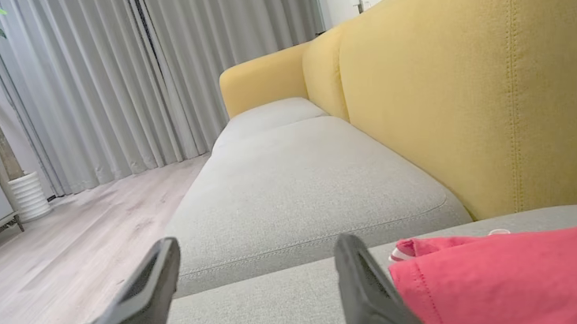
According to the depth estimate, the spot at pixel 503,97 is 540 millimetres from the camera.
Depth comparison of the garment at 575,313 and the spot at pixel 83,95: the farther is the spot at pixel 83,95.
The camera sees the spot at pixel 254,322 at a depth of 336 millimetres.
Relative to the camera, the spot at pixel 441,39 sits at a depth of 652 millimetres.
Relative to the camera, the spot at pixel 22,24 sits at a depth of 3434 millimetres.
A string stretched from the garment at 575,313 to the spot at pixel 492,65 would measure 413 millimetres.
